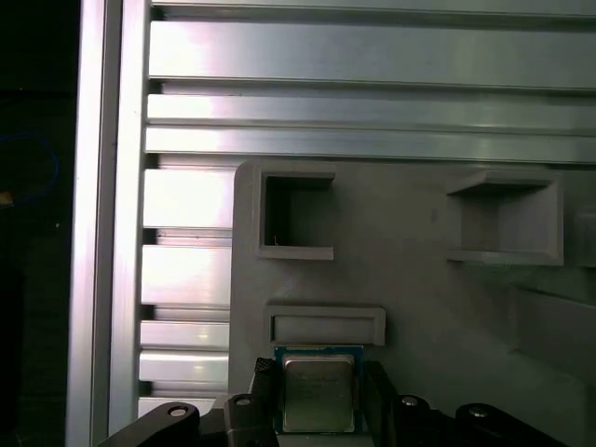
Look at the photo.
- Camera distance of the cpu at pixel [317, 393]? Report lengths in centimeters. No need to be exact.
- 15 cm.
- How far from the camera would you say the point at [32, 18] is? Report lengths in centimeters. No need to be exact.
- 105 cm.
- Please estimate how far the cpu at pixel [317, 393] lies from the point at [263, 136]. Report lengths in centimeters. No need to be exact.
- 13 cm.
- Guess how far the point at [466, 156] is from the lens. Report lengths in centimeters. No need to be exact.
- 20 cm.
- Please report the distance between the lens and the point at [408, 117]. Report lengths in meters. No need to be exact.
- 0.20 m.
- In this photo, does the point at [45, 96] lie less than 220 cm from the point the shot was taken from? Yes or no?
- Yes.
